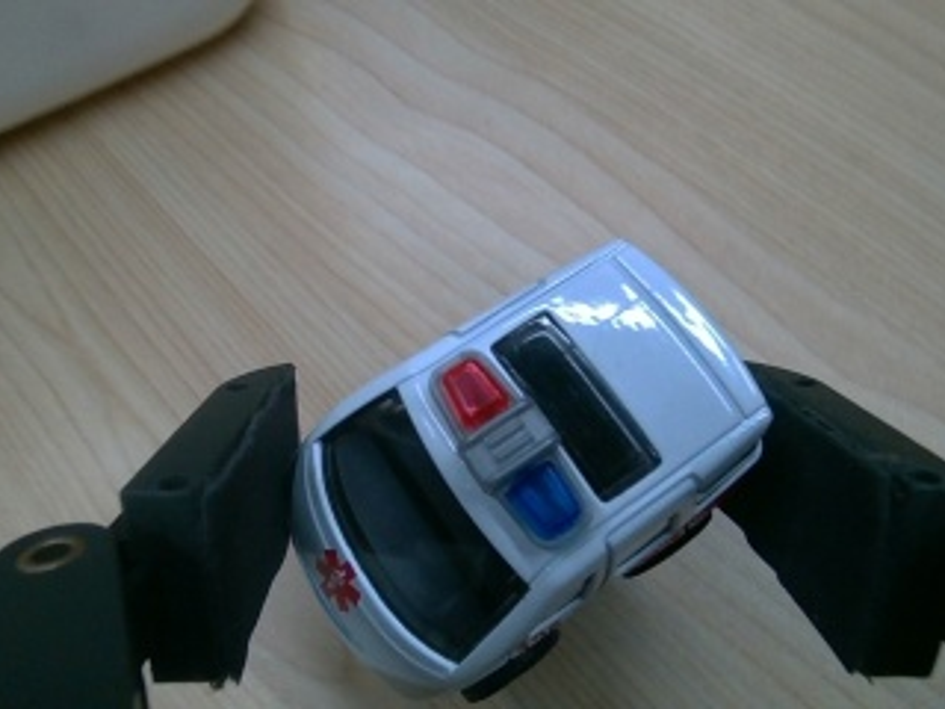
Which of the two, the small white toy car or the wooden table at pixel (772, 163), is further from the camera? Reply in plain English.
=> Out of the small white toy car and the wooden table, the one further from the camera is the wooden table.
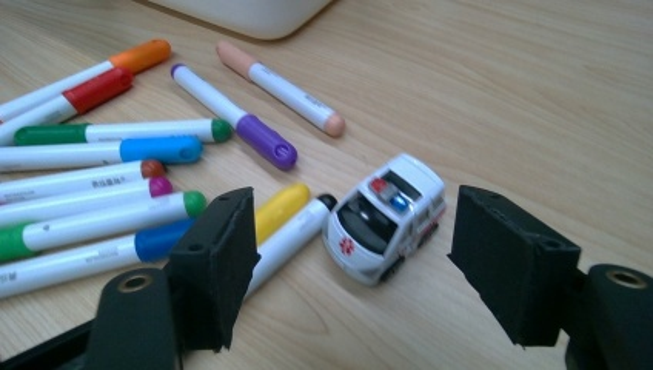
Which of the two, the markers or the toy ambulance, is further from the camera? Reply in plain English.
=> Out of the markers and the toy ambulance, the one further from the camera is the markers.
